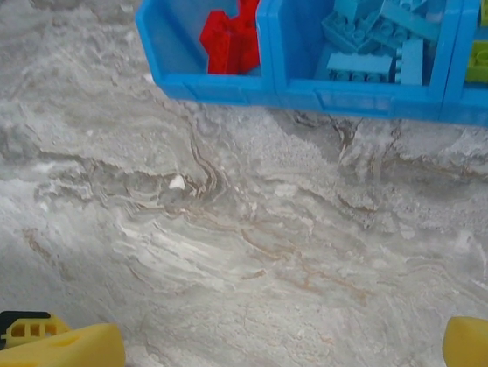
Operator: How far apart are the fingertips and the blue tray @ column 475, row 103, in centimeters? Return JSON.
Robot: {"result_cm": 26.8}
Operator: Using the camera on the wrist, should the hand be nudged up or down to point right at the blue brick @ column 409, row 66? Return JSON.
Robot: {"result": "up"}
Operator: What's the left-right separation from the fingertips to the blue brick @ column 409, row 66, in centimeters? Return JSON. Count right as positive.
Robot: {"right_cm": 12.5}
Operator: If the end effector travels 70 cm straight along where it's pointed, does it stop short of the blue brick @ column 409, row 66? Return JSON.
Robot: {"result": false}
